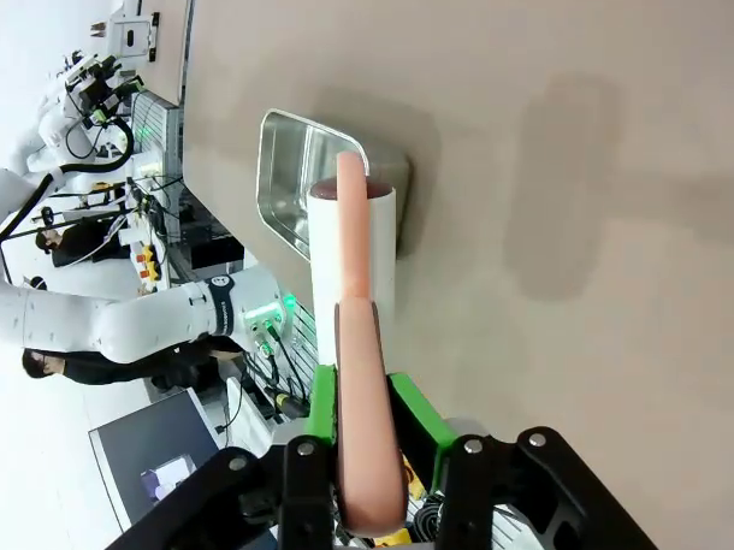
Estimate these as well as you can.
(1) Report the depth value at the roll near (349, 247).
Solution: 17.7 cm
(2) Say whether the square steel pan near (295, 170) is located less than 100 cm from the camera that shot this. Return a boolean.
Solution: True
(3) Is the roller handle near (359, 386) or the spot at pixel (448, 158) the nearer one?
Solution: The roller handle near (359, 386)
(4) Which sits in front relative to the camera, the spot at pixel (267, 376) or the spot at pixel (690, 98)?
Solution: The spot at pixel (690, 98)
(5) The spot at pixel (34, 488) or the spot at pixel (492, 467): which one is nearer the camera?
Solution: The spot at pixel (492, 467)
